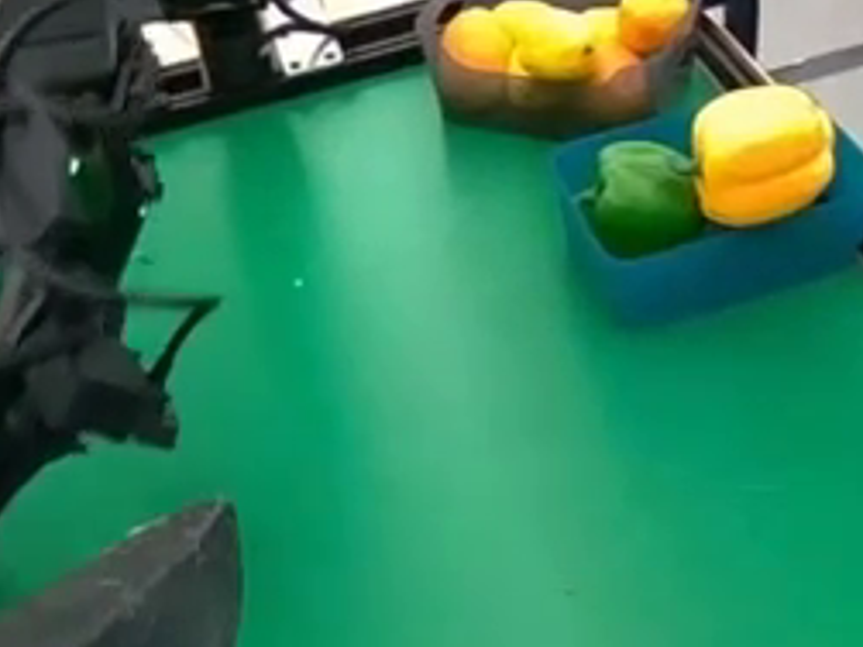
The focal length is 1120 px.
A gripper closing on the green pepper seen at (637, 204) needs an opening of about 6.4cm.
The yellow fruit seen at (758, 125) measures 5.7cm across.
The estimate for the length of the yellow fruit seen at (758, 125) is 8.3cm.
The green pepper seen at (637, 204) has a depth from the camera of 65.1cm.
